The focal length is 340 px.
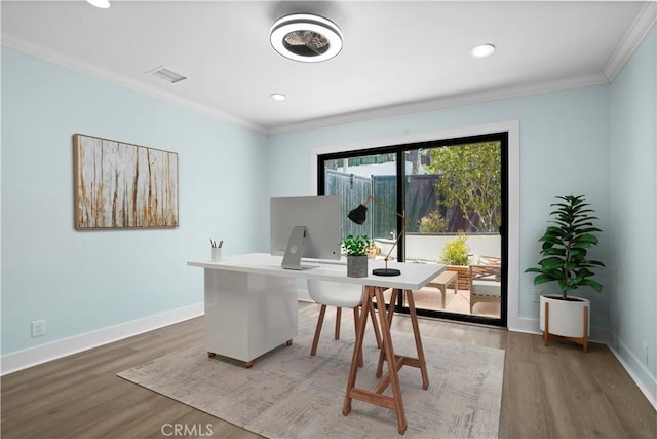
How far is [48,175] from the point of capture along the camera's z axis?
2.64 metres

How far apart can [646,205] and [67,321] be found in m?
4.40

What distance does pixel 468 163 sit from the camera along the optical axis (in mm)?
3703

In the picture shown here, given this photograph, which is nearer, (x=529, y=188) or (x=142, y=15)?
(x=142, y=15)

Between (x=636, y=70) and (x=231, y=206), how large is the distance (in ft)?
13.3

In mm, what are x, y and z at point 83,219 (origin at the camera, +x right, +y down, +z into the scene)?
(-2054, 0, 2836)

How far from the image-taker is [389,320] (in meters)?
2.26

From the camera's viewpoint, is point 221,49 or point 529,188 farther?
point 529,188

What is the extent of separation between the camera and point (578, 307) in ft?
9.16

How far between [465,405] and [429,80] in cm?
270

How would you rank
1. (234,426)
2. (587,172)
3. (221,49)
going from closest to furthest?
1. (234,426)
2. (221,49)
3. (587,172)

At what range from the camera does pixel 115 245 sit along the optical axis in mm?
3098

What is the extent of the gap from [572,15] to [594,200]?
65.7 inches

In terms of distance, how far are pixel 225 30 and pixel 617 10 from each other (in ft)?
8.31

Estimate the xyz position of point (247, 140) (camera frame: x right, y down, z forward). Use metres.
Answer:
(-1.11, -1.08, 4.64)

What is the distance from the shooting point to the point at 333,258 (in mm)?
2234

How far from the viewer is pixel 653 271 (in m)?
2.16

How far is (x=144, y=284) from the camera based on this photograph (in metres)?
3.34

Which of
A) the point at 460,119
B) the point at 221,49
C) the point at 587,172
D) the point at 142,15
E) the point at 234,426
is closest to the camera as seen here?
the point at 234,426

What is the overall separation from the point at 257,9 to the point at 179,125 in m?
2.00

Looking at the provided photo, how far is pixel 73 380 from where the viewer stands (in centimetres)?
233

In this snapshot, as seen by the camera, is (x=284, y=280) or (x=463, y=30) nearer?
(x=463, y=30)

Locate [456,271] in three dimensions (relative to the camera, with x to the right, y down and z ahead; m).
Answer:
(1.42, 0.58, 3.75)
